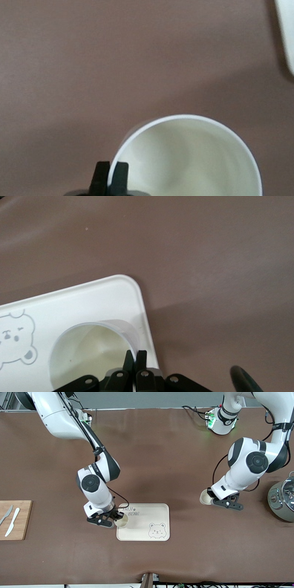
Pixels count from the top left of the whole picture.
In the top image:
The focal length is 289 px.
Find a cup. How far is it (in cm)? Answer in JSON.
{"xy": [201, 174], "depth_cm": 20.5}
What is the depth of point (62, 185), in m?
0.367
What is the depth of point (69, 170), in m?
0.365
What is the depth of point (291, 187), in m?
0.373
